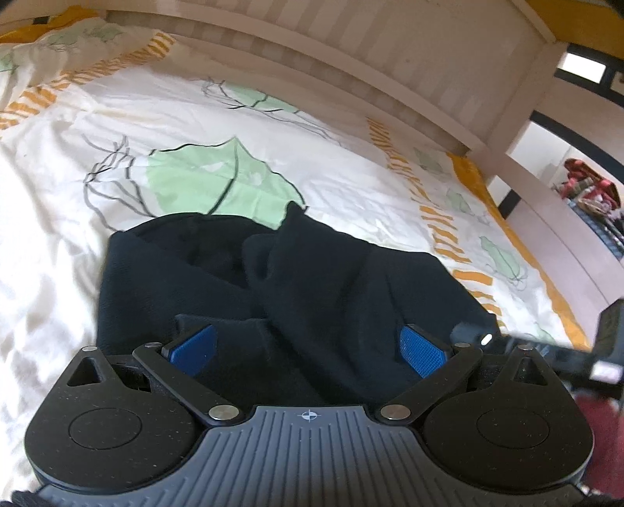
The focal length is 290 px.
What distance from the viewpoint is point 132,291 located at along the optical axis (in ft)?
0.566

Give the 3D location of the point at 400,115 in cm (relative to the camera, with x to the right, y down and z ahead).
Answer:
(38.8, -61.1, 106.8)

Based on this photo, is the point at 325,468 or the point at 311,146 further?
the point at 311,146

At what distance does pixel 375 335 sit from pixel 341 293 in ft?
0.155

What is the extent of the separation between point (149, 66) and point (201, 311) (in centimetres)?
80.7

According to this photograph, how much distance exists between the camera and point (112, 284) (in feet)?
0.551

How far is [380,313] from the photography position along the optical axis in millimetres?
245

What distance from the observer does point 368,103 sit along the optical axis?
1.007m

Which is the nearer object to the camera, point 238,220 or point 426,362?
point 426,362

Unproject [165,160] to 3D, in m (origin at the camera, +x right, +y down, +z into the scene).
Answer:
(-0.184, -0.131, 0.327)

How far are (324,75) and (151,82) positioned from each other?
68.0 centimetres

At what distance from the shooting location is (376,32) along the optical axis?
83.6cm

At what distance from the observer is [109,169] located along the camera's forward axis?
26.5 centimetres

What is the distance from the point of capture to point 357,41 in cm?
86.2

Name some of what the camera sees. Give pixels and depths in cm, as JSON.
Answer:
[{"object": "headboard", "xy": [351, 59], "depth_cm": 88.7}, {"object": "dark garment", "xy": [273, 281], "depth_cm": 22.2}, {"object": "bed", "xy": [117, 117], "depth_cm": 35.4}]

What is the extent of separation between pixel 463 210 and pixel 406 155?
27.3 cm

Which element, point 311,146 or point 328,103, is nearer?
point 311,146

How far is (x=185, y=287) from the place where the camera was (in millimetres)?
199
